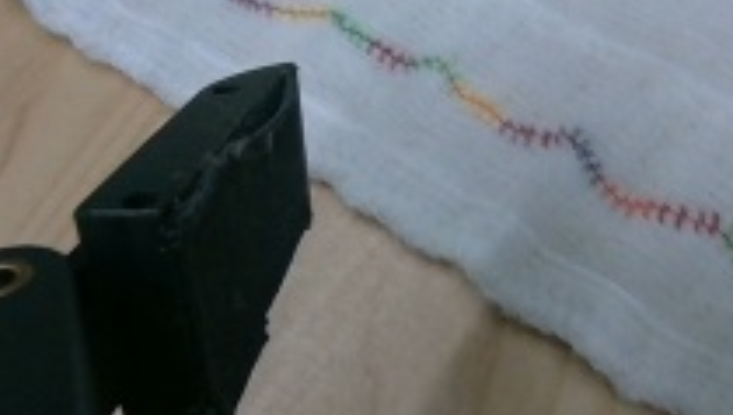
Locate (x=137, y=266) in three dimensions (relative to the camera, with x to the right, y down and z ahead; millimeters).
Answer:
(-20, 5, 76)

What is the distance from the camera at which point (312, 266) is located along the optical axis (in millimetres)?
147

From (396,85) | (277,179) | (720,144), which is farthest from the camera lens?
(396,85)

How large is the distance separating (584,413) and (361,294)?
45 mm

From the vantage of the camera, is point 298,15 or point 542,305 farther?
point 298,15

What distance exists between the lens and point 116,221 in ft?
0.24

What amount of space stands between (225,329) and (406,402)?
0.190 ft

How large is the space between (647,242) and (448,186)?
38 mm

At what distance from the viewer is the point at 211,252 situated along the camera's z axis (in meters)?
0.08

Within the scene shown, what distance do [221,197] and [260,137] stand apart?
0.036 feet

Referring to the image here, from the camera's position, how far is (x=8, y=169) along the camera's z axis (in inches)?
6.99

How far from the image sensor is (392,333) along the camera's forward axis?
0.453 feet

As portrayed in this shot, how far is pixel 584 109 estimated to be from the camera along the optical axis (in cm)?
14.1

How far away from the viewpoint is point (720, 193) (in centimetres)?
12.7

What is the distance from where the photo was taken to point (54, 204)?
170 millimetres

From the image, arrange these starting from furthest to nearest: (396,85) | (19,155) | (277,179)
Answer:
(19,155), (396,85), (277,179)

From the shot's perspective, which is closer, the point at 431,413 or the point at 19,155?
the point at 431,413

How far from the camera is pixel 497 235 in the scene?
13.8 cm

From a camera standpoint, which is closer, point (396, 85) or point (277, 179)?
point (277, 179)

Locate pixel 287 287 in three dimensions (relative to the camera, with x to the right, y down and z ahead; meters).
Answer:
(-0.014, 0.015, 0.147)

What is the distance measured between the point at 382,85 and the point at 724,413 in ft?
0.29

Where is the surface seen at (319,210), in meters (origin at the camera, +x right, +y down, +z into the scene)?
(-0.008, 0.000, 0.151)

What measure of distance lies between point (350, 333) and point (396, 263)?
1.5 centimetres
